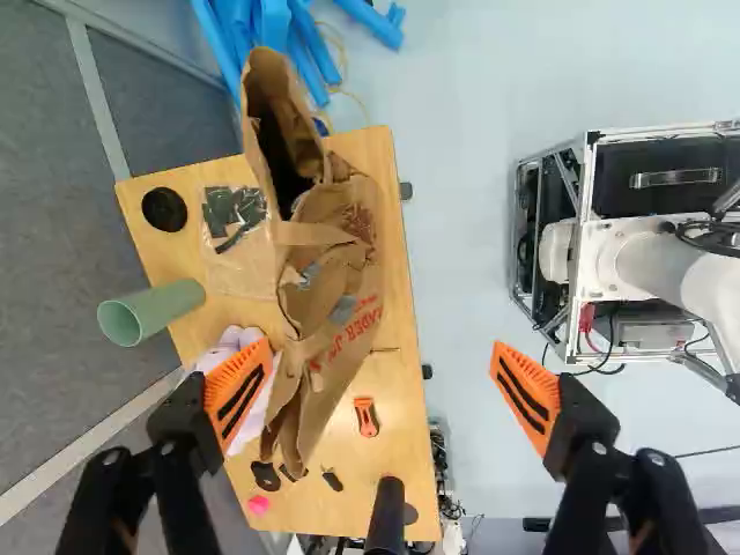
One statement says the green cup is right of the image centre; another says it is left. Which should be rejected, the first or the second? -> The first.
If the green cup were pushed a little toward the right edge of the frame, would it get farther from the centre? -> No.
